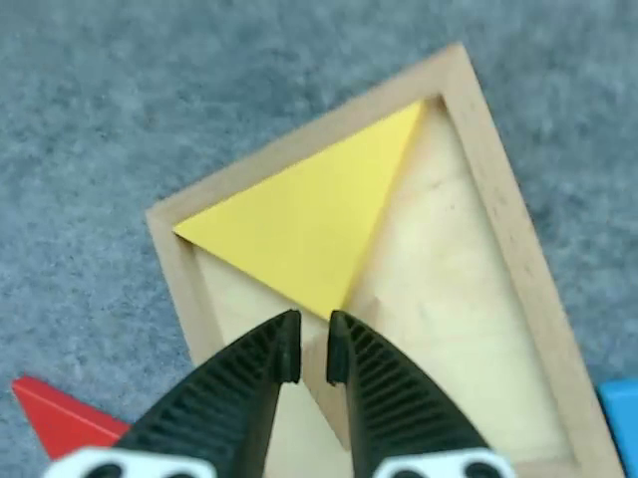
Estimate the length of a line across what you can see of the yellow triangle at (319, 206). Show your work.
True span ≈ 3.9 cm
Opposite edges: (297, 163), (355, 278)
Span in the image = √((355 - 297)² + (278 - 163)²) = 129 px
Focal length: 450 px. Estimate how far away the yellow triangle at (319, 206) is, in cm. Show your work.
Depth = focal length × true span / span in the image = 450 × 3.9 / 129 = 13.6 cm
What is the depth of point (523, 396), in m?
0.124
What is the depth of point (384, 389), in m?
0.093
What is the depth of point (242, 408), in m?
0.088
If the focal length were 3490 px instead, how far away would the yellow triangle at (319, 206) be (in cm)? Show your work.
Depth = focal length × true span / span in the image = 3490 × 3.9 / 129 = 105.5 cm
